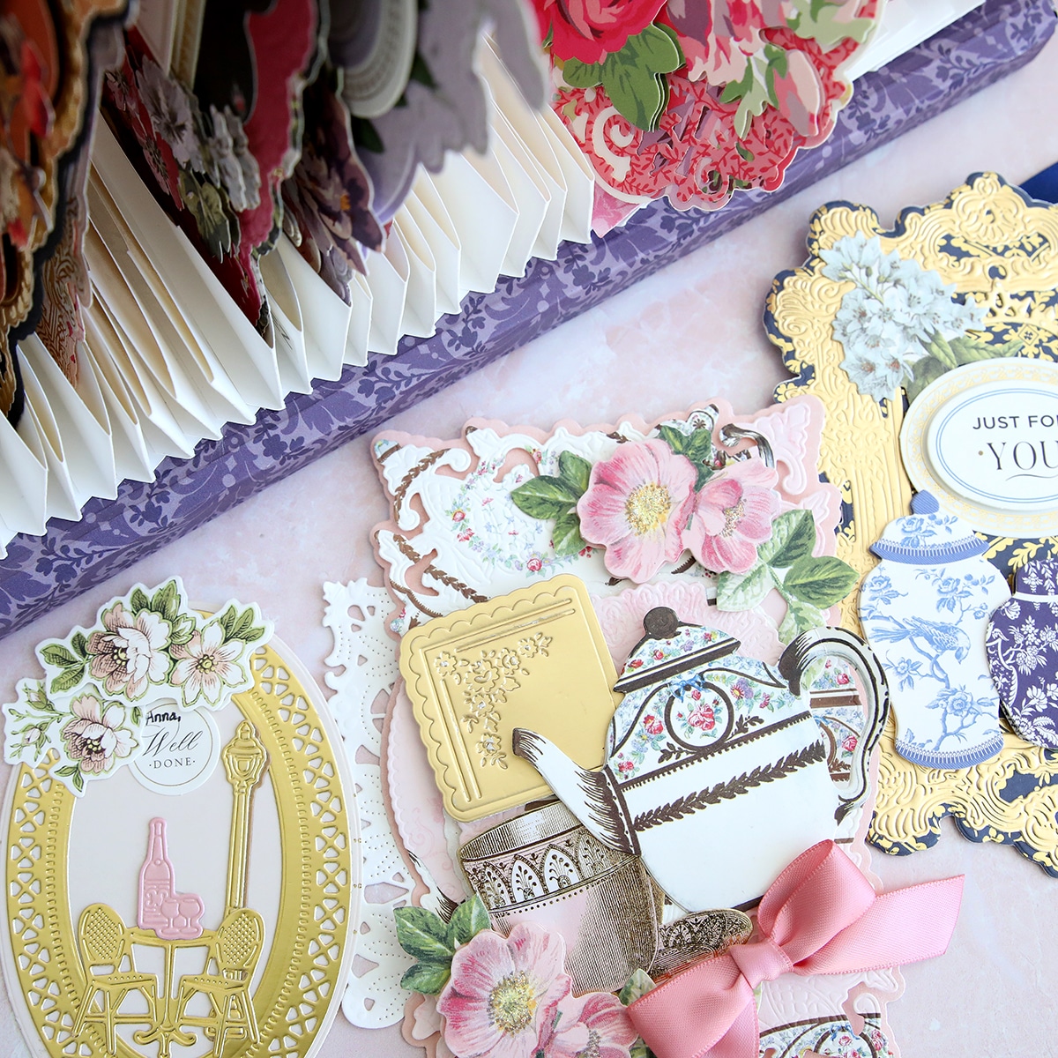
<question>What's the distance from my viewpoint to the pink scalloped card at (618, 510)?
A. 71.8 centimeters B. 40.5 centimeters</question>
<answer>B</answer>
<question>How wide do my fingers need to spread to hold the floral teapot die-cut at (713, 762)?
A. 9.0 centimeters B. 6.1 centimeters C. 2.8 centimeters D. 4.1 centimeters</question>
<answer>A</answer>
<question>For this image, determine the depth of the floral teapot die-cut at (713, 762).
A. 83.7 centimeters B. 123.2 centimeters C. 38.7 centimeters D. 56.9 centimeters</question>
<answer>C</answer>
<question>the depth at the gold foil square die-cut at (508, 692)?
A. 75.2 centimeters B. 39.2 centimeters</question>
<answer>B</answer>
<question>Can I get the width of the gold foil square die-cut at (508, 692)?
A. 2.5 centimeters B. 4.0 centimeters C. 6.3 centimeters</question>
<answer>C</answer>
